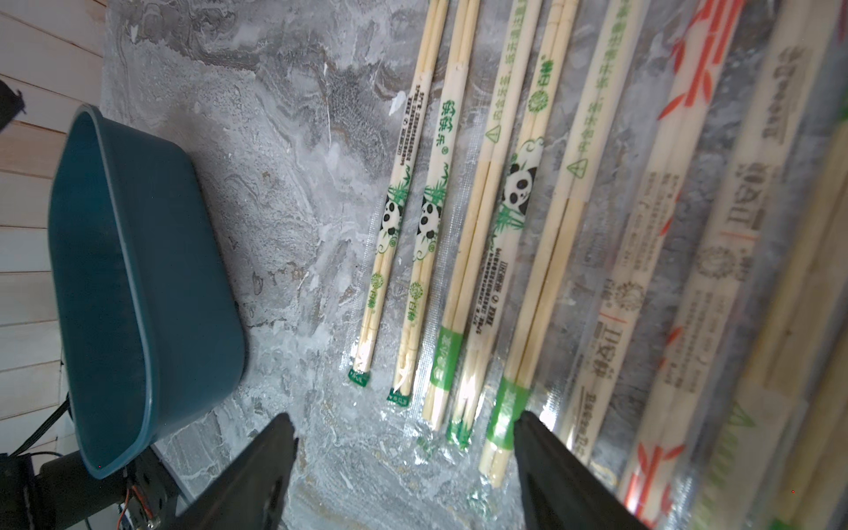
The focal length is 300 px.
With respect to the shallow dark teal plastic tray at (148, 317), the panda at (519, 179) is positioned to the right in the frame.
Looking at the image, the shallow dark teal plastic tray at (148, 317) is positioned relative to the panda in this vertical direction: down.
